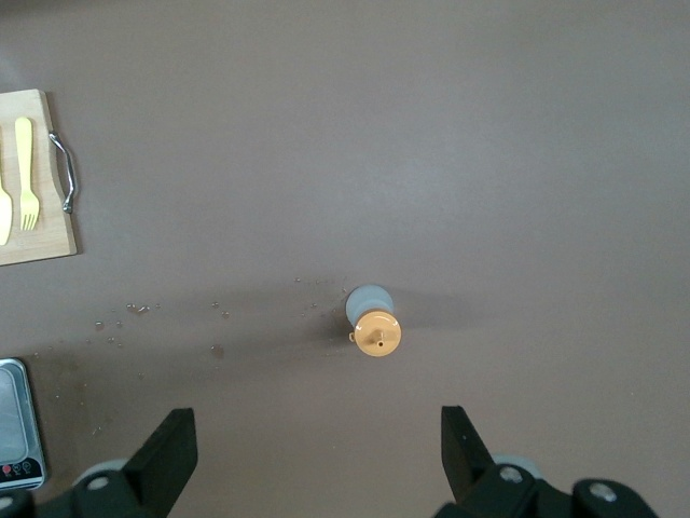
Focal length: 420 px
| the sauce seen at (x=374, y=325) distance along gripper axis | 0.300 metres |
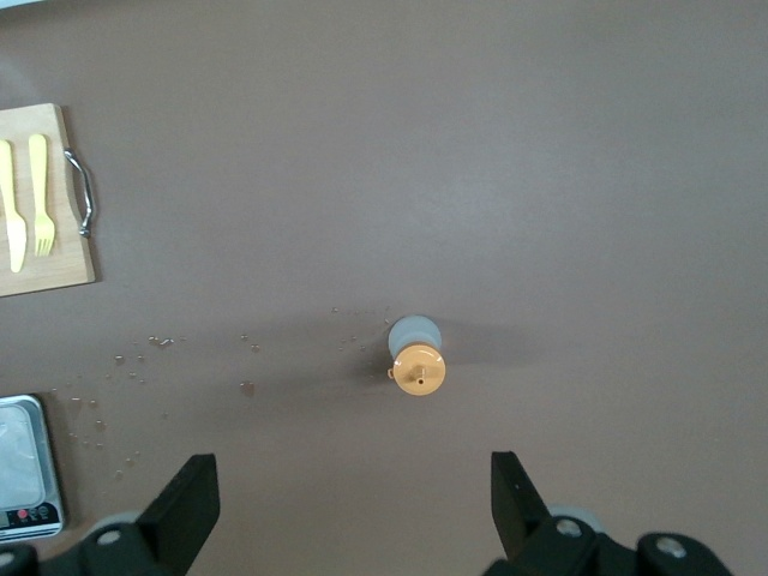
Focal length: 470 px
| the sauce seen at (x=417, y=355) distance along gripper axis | 0.299 metres |
